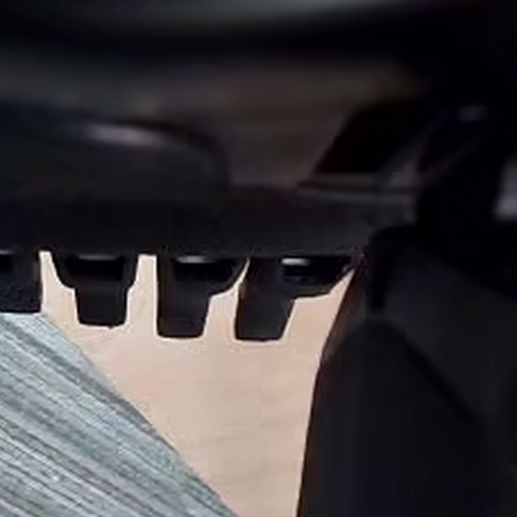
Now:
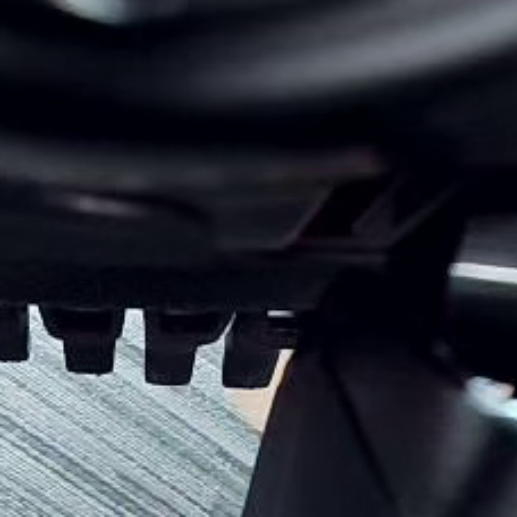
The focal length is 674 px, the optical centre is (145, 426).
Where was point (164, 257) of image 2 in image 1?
on the gripper
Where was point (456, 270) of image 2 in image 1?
moved
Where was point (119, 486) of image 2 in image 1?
out of view
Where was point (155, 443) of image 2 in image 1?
out of view
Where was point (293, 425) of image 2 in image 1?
on the gripper
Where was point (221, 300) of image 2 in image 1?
on the gripper
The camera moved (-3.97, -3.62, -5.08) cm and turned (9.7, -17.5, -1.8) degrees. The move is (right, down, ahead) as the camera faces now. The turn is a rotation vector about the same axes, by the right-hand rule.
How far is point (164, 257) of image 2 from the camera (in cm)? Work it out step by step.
Match in image 1: it moves with the camera, so can't triangulate
Depth by eye ≈ 6.0 cm
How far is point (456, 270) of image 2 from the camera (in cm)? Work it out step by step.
Match in image 1: it moved, so can't triangulate
Depth by eye ≈ 4.8 cm
